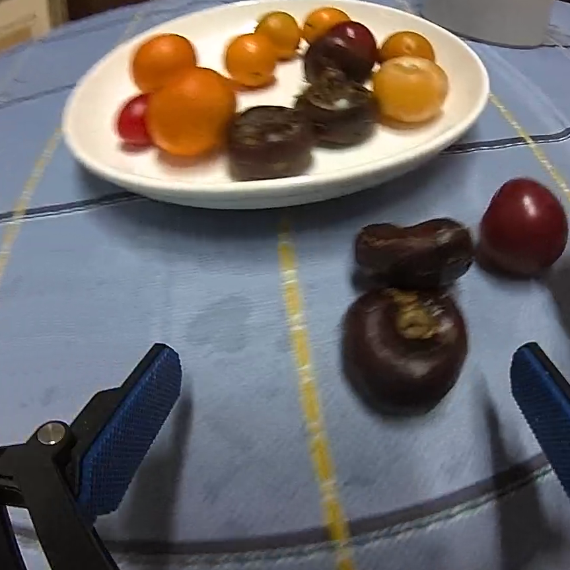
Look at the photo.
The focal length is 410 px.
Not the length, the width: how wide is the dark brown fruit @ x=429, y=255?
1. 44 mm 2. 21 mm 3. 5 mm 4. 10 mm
2
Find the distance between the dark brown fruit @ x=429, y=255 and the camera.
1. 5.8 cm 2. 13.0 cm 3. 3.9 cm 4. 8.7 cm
2
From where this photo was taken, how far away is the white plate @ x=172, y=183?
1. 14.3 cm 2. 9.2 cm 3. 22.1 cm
1
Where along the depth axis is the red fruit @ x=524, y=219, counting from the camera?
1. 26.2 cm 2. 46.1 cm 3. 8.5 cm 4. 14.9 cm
4
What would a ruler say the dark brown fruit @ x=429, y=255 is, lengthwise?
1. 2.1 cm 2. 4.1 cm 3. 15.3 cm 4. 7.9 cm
2
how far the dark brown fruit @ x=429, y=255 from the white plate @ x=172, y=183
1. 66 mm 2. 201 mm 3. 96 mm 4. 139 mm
3
